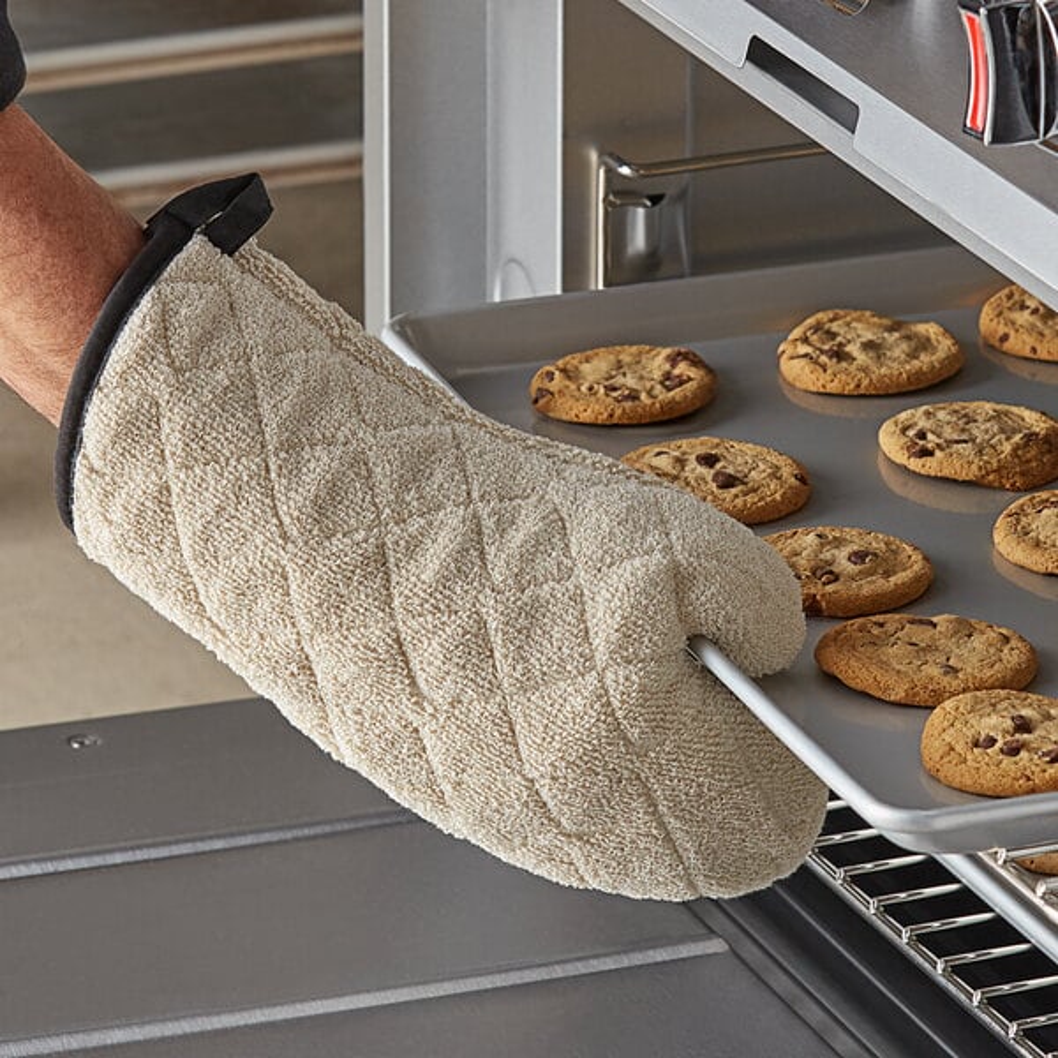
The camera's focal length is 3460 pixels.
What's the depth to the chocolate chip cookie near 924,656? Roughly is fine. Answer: About 131cm
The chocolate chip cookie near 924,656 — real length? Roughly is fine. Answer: About 8cm
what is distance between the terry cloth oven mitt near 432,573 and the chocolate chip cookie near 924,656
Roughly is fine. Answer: About 23cm
